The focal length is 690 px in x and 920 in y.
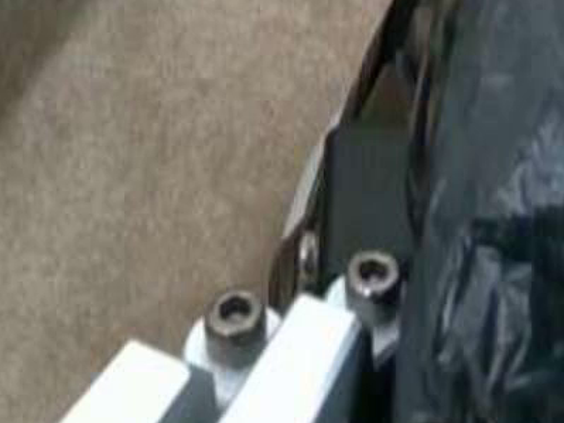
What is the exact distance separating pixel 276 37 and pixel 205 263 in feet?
0.534

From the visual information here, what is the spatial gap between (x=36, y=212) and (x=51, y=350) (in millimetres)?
73

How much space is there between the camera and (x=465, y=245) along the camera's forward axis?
0.233ft

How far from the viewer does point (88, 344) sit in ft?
1.584

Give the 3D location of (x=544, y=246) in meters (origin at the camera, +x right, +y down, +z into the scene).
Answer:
(0.028, 0.003, 0.071)

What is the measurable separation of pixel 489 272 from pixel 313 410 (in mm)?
22

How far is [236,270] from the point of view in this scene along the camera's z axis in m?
0.518

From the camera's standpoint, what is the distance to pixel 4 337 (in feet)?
1.554

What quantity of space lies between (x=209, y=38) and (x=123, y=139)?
97mm

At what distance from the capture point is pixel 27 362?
472mm

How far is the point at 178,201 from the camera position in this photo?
0.525 metres

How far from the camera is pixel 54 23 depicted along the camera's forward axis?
54.6 centimetres

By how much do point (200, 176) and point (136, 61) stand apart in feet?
0.285

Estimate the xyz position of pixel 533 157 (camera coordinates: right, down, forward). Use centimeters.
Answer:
(2.8, -0.4, 7.4)

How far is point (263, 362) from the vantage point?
8.2 centimetres

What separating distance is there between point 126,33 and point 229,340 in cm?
49.3

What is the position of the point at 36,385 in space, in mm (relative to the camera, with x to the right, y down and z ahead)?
(-154, 81, 470)

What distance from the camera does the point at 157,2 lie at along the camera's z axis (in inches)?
22.45
